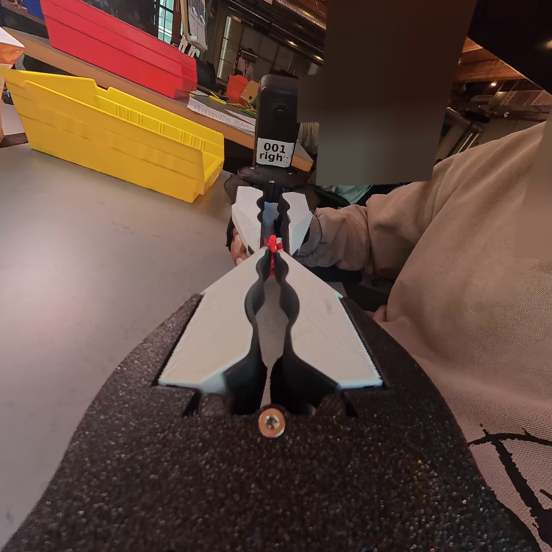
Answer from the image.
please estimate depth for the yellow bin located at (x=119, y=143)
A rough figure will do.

Approximately 15 in.

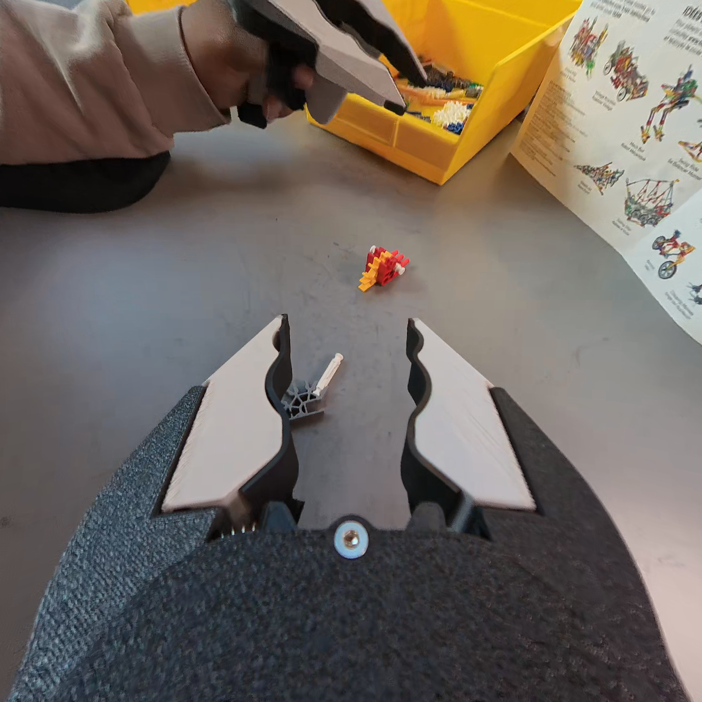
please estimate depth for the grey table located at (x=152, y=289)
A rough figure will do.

Approximately 9 in.

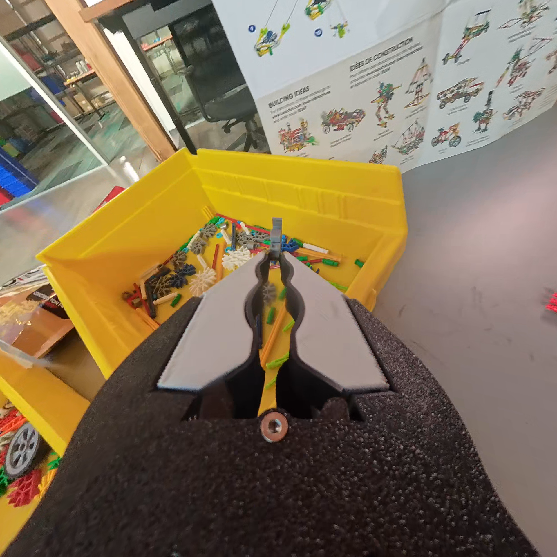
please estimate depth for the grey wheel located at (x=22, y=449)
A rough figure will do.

Approximately 8 in.

